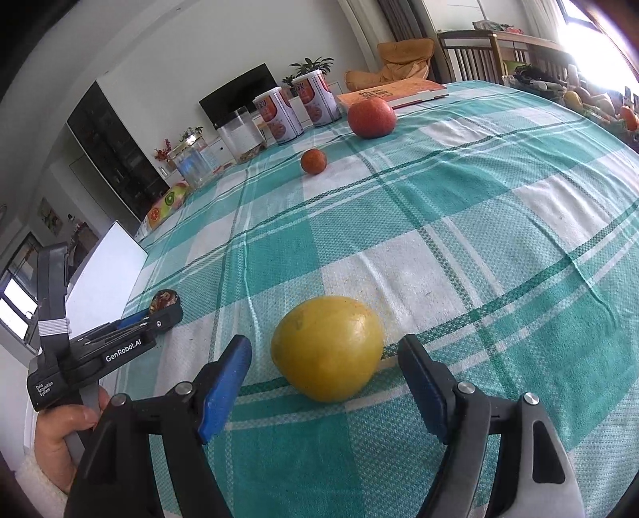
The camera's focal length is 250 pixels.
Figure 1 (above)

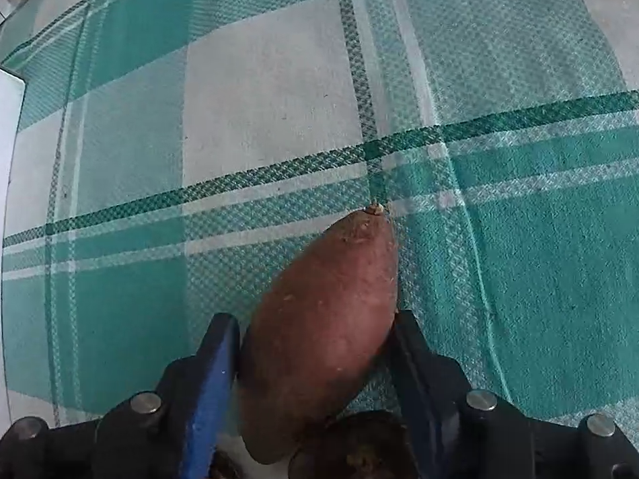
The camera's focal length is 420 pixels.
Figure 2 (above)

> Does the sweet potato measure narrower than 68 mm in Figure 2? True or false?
True.
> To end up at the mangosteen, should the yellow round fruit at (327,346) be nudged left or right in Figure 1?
Left.
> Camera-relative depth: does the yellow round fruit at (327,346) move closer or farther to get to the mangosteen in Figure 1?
Farther.
